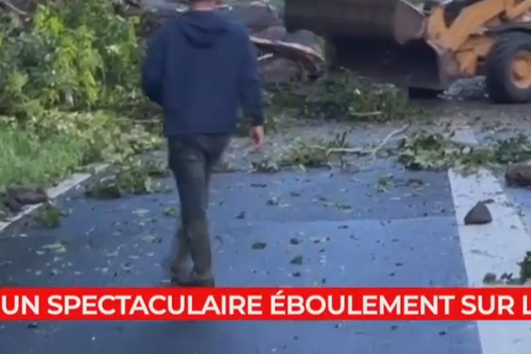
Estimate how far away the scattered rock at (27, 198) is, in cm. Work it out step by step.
Edge pixels: (3, 204), (44, 190)
True size ~ 30.5 cm
Apparent size = sqrt((44 - 3)**2 + (204 - 190)**2) = 43 px
Focal length ~ 1670 px
Distance = focal length * true size / apparent size = 1670 * 30.5 / 43 = 1184.5 cm
